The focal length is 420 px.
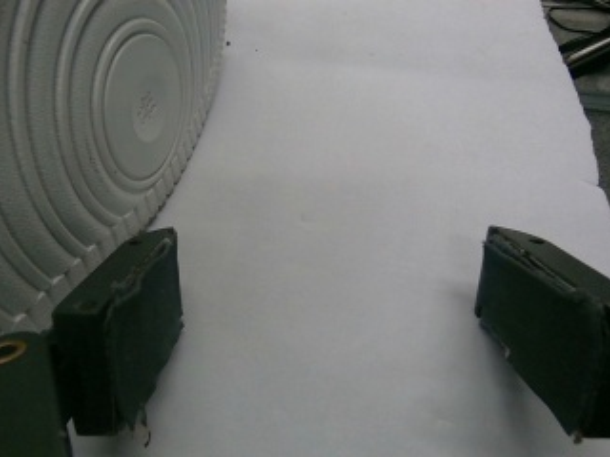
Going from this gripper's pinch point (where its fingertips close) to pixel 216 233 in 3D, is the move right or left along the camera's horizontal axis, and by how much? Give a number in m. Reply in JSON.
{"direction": "left", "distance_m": 0.032}

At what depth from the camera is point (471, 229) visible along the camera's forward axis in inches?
4.85

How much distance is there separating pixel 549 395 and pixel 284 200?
0.083 metres

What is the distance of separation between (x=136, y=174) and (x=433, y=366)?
0.089 meters

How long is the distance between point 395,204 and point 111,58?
0.282 ft

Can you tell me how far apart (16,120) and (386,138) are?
0.110 m

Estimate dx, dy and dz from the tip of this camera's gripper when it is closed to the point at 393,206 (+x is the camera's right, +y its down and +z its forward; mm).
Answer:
(22, -13, 15)

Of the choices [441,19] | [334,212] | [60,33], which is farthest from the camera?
[441,19]

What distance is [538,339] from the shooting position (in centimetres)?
7.6

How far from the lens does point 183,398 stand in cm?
9.5

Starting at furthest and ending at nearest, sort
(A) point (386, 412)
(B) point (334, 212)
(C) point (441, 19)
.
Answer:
(C) point (441, 19)
(B) point (334, 212)
(A) point (386, 412)

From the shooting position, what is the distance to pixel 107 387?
0.202ft

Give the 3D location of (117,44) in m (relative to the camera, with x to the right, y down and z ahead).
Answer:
(-0.041, -0.040, 0.089)

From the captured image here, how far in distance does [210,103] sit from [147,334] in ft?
0.344

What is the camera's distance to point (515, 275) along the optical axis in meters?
0.081

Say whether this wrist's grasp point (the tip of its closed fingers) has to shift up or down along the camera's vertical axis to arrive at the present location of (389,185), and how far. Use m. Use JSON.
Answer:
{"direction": "up", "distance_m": 0.020}

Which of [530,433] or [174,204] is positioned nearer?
[530,433]

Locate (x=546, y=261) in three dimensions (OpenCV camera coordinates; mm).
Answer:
(45, 6, 78)

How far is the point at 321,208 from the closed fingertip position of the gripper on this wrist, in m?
0.019

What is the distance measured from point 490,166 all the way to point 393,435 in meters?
0.091

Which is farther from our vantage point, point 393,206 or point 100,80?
point 393,206

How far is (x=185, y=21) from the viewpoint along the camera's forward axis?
115mm

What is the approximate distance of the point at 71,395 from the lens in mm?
62

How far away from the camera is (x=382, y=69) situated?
0.169 m

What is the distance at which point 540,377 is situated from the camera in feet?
0.249

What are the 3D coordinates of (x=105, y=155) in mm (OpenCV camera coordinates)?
(-46, -17, 94)

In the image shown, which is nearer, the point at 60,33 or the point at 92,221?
the point at 60,33
